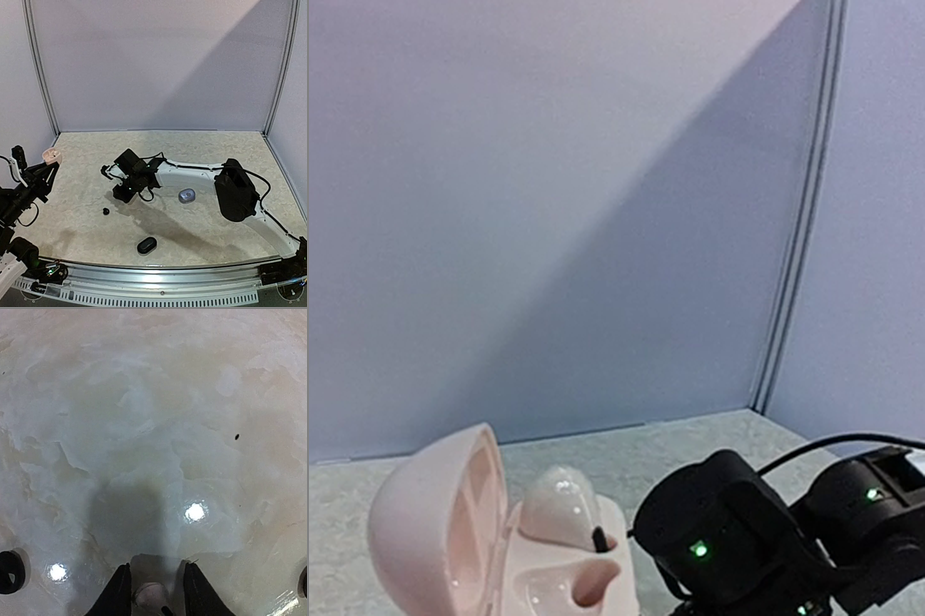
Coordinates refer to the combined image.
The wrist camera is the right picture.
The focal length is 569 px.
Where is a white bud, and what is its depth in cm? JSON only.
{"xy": [561, 507], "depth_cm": 8.6}
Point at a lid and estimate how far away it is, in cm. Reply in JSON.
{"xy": [432, 528], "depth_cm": 7.1}
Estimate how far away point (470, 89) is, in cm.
60.1
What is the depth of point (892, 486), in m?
0.27
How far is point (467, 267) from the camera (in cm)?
67.9
